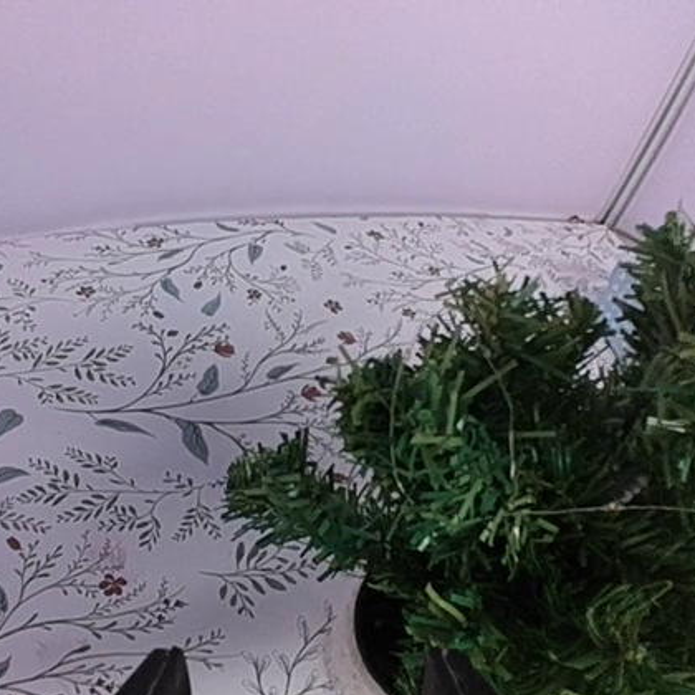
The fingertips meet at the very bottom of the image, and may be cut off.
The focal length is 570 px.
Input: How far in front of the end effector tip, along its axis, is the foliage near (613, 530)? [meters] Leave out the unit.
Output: 0.052
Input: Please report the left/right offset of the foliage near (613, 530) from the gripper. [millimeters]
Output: right 90
